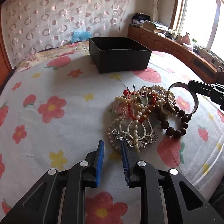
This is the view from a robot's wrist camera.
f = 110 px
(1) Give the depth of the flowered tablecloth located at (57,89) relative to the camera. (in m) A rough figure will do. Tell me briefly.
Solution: It's roughly 0.19 m from the lens.
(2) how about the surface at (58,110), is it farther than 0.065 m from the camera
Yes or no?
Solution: yes
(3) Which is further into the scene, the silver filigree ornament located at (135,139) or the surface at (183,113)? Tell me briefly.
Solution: That would be the surface at (183,113).
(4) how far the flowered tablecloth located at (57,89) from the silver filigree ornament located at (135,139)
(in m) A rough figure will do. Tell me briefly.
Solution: 0.17 m or so.
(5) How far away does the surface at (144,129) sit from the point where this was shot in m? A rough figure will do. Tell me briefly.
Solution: 0.13 m, roughly.
